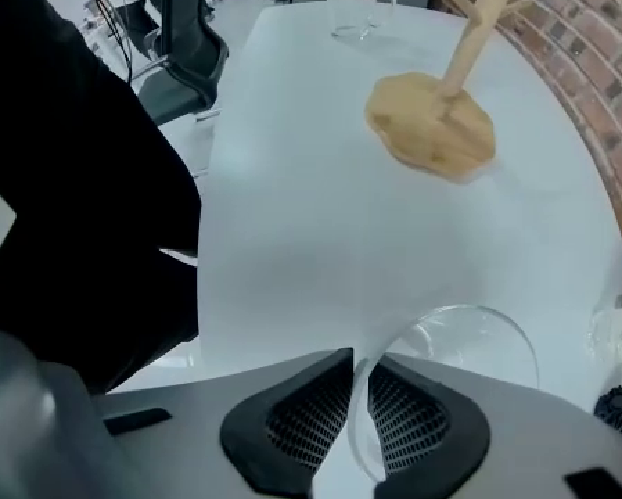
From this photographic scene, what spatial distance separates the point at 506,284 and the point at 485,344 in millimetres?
61

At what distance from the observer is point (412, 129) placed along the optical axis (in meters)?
0.182

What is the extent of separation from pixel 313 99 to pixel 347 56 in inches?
4.45

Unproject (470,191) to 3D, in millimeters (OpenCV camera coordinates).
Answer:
(157, -60, 167)

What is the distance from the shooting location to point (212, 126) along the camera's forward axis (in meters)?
1.210

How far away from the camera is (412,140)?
0.180 m

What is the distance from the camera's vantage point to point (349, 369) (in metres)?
0.098

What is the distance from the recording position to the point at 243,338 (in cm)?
17.0

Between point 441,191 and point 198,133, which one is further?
point 198,133

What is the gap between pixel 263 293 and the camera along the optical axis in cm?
17.6

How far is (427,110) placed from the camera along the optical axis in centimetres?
18.6

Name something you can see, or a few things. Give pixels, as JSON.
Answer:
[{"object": "glass cup", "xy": [471, 333]}]

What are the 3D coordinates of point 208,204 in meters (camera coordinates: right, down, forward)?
(-0.103, -0.044, 0.205)

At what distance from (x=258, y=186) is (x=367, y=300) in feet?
0.476

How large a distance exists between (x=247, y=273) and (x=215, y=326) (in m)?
0.054

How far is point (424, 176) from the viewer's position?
177 millimetres

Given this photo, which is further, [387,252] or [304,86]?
[304,86]

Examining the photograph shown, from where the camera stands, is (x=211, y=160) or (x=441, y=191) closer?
(x=441, y=191)
